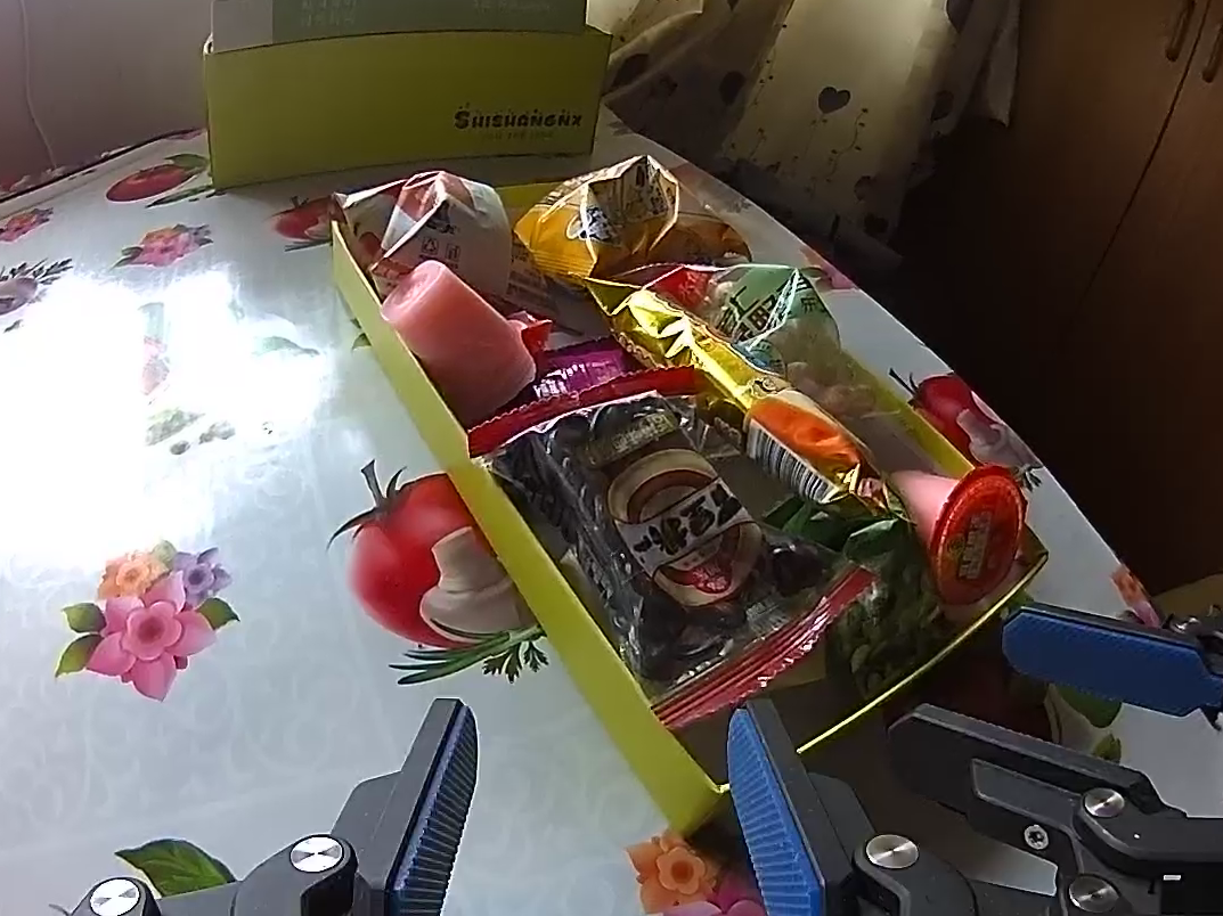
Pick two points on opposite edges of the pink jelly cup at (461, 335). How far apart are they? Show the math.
Actual size ≈ 2.9 cm
Edges: (421, 366), (497, 310)
Apparent size = √((497 - 421)² + (366 - 310)²) = 94 px
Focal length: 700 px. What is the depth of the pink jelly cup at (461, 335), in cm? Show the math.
Depth = focal length × actual size / apparent size = 700 × 2.9 / 94 = 21.6 cm
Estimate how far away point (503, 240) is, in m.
0.239
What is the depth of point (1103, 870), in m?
0.076
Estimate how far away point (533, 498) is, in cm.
17.6
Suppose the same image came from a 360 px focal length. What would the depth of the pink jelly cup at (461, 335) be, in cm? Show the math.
Depth = focal length × actual size / apparent size = 360 × 2.9 / 94 = 11.1 cm
